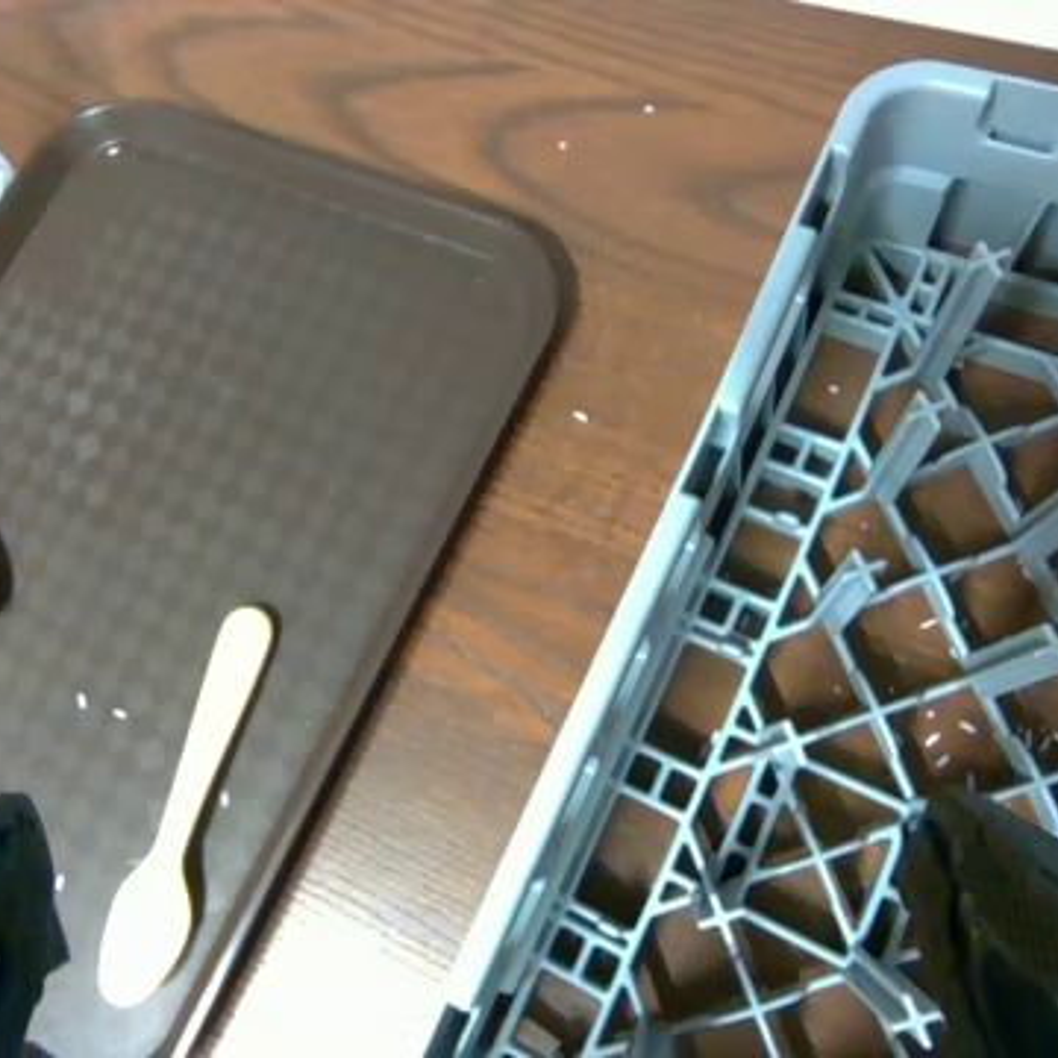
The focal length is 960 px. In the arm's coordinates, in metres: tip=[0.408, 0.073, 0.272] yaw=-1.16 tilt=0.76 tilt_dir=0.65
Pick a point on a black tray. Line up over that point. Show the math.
Black tray: pixel (218, 362)
Spot straight below the gripper: (629, 840)
Offset right in the image ≈ -0.180 m
Offset up in the image ≈ 0.211 m
Image right, in the arm's axes = (cos(yaw), sin(yaw)) = (cos(-1.16), sin(-1.16)) = (0.399, -0.917)
Image up, in the arm's axes = (-sin(yaw), cos(yaw)) = (0.917, 0.399)
Move = offset right × image right + offset up × image up = -0.180 × (0.399, -0.917) + 0.211 × (0.917, 0.399) = (0.122, 0.249) m
New position = tip + move = (0.408, 0.073) + (0.122, 0.249) = (0.530, 0.322) m
Length of the move = √(0.122² + 0.249²) = 0.277 m
Lined up before moving (within 0.02 m)? 0.277 ≥ 0.02, so no
